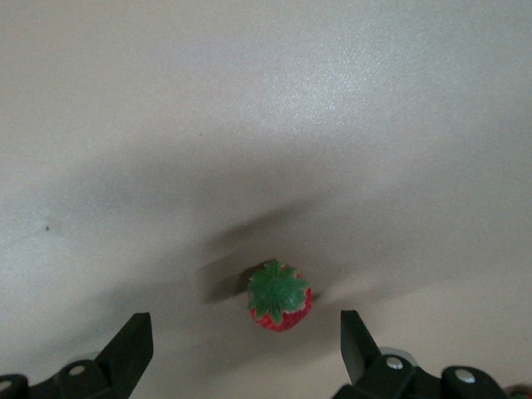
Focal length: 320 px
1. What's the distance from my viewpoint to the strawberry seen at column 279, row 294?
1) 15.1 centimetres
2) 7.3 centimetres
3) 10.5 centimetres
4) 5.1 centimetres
1) 15.1 centimetres
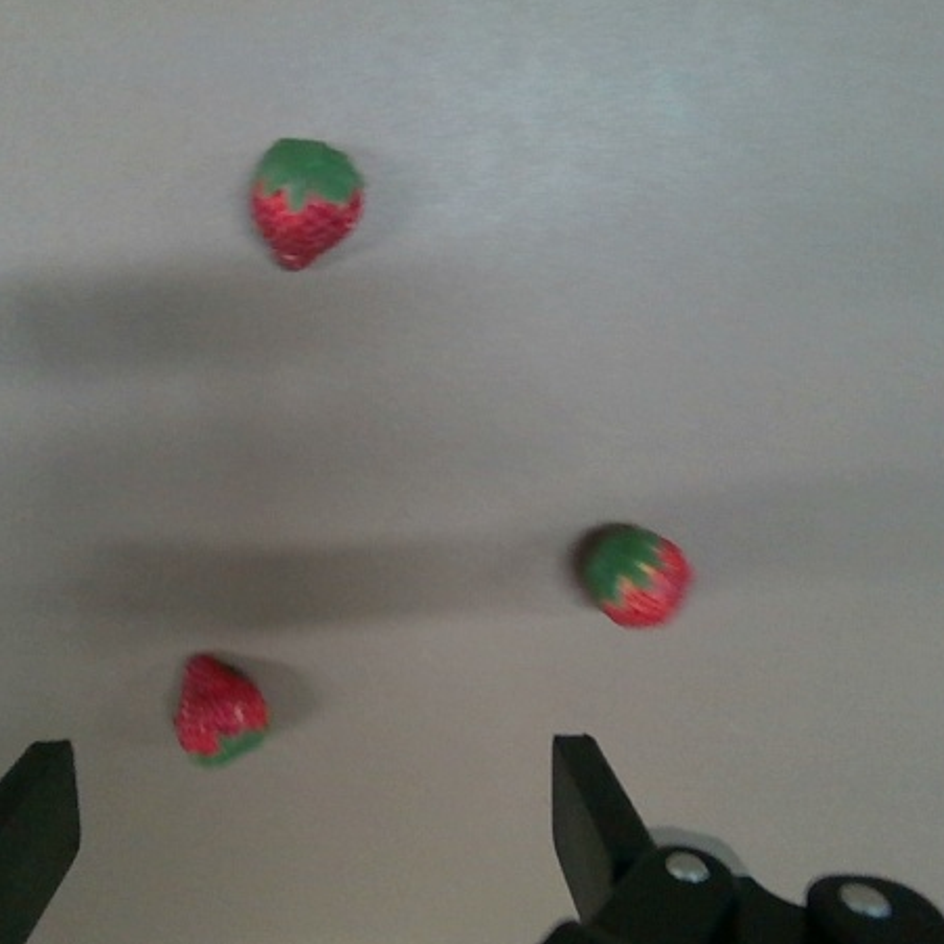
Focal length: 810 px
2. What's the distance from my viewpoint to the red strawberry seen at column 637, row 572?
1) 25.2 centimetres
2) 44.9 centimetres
1) 25.2 centimetres
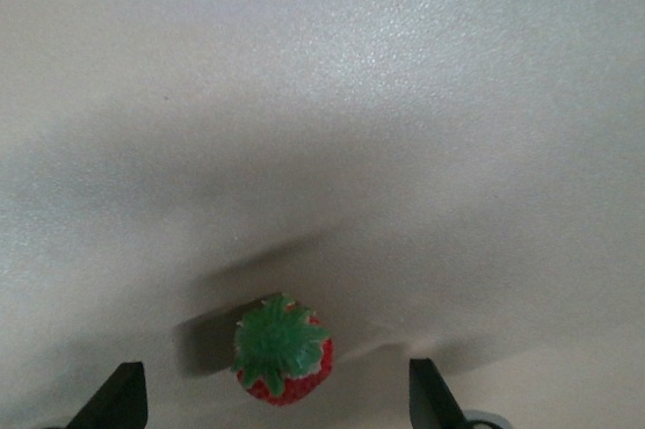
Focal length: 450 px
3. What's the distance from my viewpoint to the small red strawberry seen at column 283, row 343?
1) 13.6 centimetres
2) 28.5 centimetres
1) 13.6 centimetres
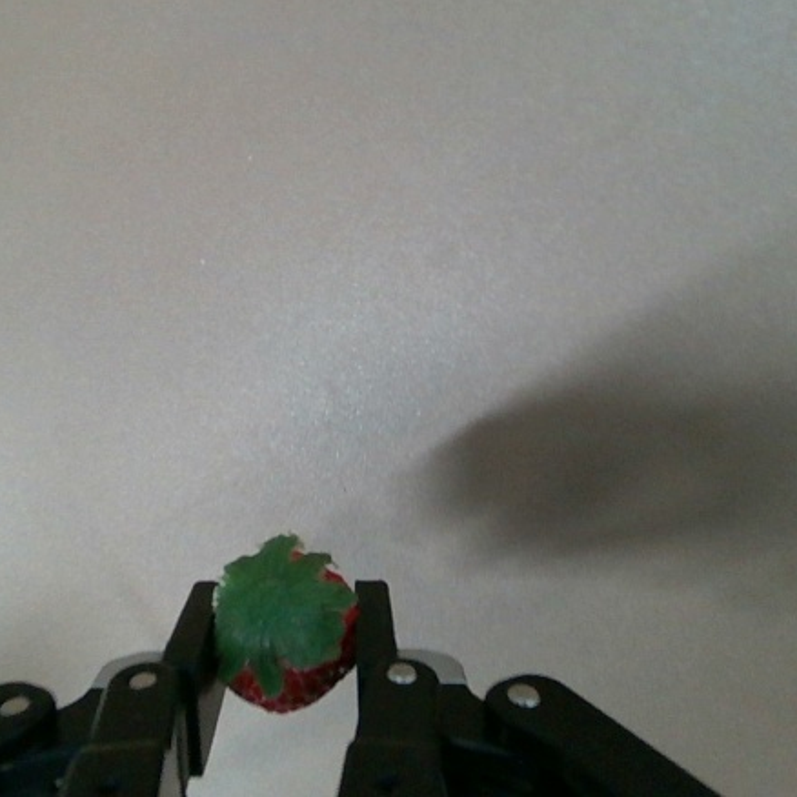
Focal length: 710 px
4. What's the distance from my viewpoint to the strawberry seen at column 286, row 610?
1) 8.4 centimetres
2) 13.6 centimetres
2) 13.6 centimetres
